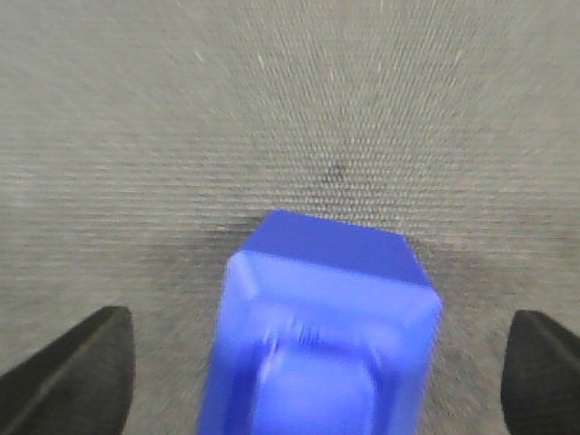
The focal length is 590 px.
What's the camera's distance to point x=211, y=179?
20.4 centimetres
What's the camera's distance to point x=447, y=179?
19.5 centimetres
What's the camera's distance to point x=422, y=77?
19.2 centimetres
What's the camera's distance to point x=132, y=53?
20.2 centimetres
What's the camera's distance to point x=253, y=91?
19.9 centimetres
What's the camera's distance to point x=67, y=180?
21.0 centimetres
